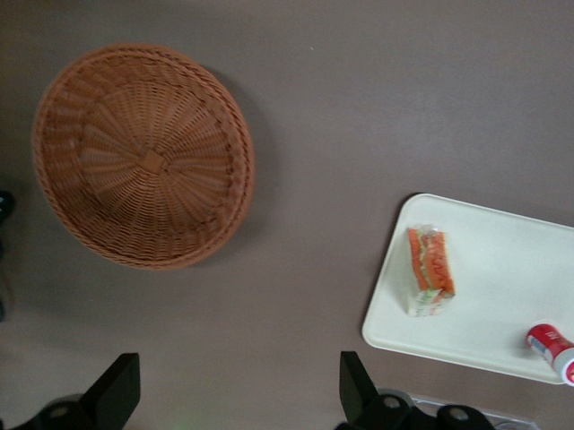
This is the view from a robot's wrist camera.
- Say which is nearer to the lens: the spot at pixel column 300, row 32 or the spot at pixel column 188, row 322.
= spot at pixel column 300, row 32
- How far into the scene is the spot at pixel column 21, row 263, counting from the camera (centimetres)? No need to be exact. Number only.
= 55
- The spot at pixel column 543, row 321 from the spot at pixel column 186, row 67, distance (centimetres)? No need to be exact. Number only.
= 65
- the spot at pixel column 186, row 67 vs the spot at pixel column 320, row 181, which is further away
= spot at pixel column 320, row 181
- Measure how far the spot at pixel column 251, row 161 and the spot at pixel column 320, row 181 are from each other. Use centimetres. No need to be exact. Number only.
= 11
- How far is the spot at pixel column 300, row 32 to the spot at pixel column 188, row 322 (centimetres)? No need to be exact. Number only.
= 47
- what is distance of the spot at pixel column 251, row 161 to the camera
Use centimetres. No need to be exact. Number only.
= 45
